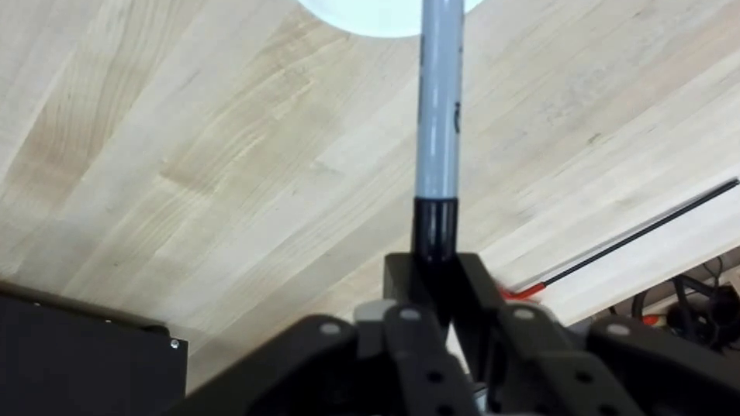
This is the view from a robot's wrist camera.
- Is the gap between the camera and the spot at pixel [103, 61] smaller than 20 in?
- yes
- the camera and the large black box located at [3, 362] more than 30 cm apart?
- yes
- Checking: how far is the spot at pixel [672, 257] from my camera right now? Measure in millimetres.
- 608 mm
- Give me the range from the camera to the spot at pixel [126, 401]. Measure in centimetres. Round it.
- 50 cm
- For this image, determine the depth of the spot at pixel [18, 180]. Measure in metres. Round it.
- 0.39 m
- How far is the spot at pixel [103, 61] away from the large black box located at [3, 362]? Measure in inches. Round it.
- 11 in
